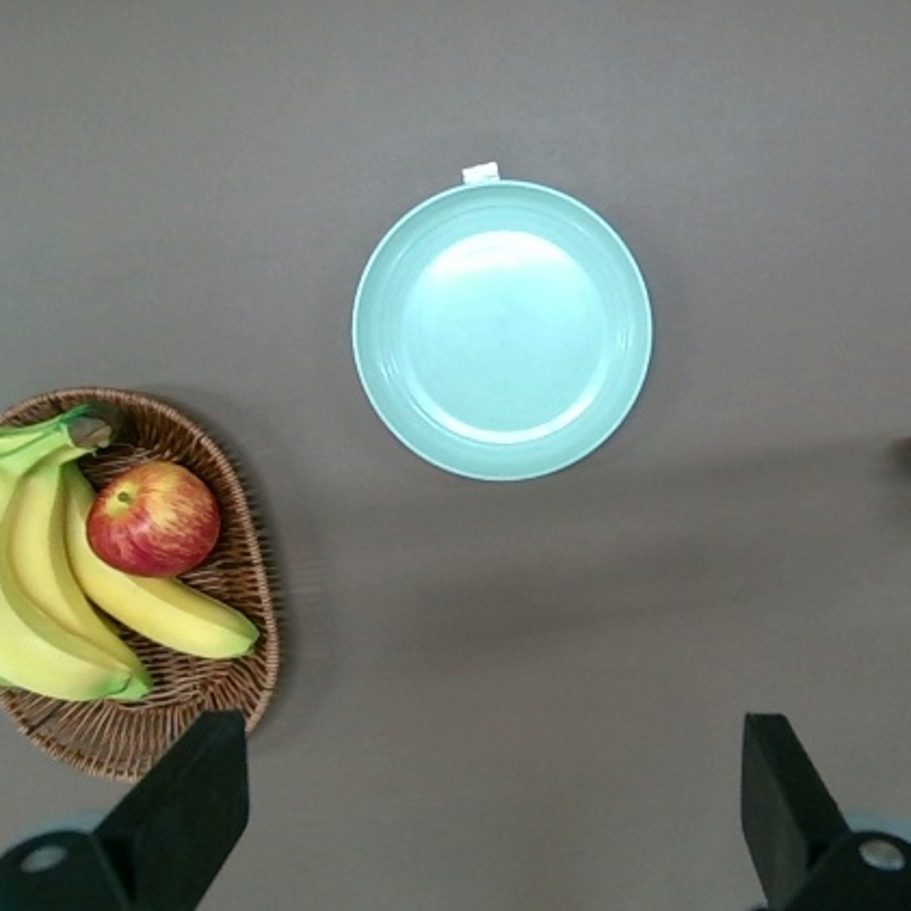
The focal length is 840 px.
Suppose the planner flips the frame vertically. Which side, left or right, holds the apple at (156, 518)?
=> left
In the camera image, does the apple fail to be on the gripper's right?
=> yes
